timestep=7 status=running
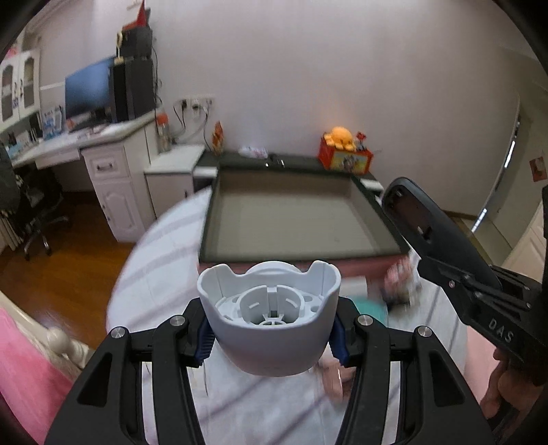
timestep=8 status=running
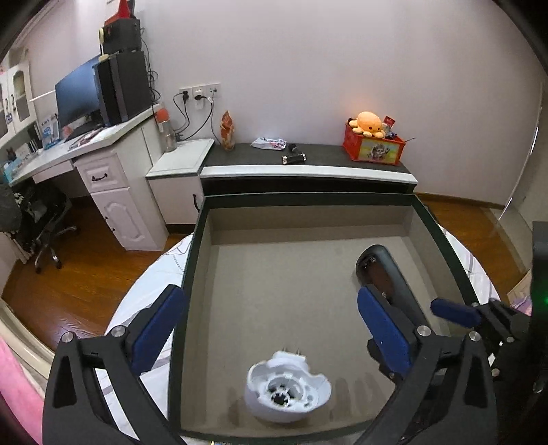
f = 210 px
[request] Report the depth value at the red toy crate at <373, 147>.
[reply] 40 in
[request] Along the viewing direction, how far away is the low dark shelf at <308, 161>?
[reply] 41 in
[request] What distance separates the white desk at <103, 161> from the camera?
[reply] 27 in
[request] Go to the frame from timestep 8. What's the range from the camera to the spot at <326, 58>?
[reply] 33 in
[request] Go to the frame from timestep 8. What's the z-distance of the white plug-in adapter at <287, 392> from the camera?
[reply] 4 in
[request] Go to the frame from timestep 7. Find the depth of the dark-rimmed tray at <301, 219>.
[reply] 14 in
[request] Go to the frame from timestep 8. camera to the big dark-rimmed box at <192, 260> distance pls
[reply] 7 in
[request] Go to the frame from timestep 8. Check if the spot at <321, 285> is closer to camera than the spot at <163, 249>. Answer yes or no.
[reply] Yes
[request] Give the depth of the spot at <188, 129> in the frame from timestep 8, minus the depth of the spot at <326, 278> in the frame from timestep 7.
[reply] 41 in
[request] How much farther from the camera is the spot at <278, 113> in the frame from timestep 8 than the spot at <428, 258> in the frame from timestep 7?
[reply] 38 in
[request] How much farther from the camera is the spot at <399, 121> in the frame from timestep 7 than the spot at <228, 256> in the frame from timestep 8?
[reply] 40 in
